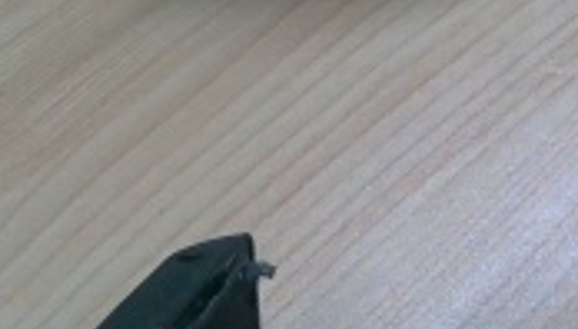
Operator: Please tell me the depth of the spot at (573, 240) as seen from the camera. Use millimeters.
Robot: Approximately 130 millimeters.
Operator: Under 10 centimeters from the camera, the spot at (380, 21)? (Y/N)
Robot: N.
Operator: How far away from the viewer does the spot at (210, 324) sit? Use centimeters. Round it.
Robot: Approximately 8 centimeters.
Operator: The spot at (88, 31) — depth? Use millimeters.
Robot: Approximately 213 millimeters.
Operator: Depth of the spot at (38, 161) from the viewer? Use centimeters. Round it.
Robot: Approximately 18 centimeters.
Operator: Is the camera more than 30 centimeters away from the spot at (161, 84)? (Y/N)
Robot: N.
